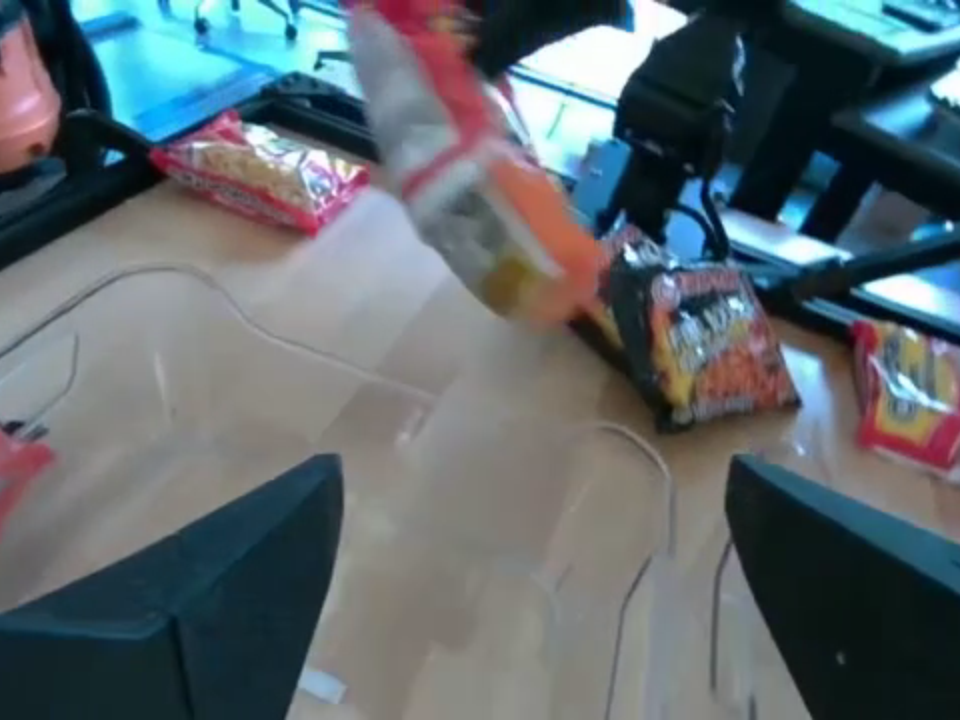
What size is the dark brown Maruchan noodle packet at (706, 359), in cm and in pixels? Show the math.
Actual span: about 10.2 cm
Opposite edges: (679, 266), (723, 414)
Apparent span = sqrt((723 - 679)^2 + (414 - 266)^2) = 154 px
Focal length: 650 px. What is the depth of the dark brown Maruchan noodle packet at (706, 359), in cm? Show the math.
Depth = focal length * actual span / apparent span = 650 * 10.2 / 154 = 43.1 cm
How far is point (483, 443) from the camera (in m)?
0.390
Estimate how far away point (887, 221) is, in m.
0.866
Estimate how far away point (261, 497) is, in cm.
8.6
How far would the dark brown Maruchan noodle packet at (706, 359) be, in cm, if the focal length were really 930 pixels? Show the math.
Depth = focal length * actual span / apparent span = 930 * 10.2 / 154 = 61.6 cm
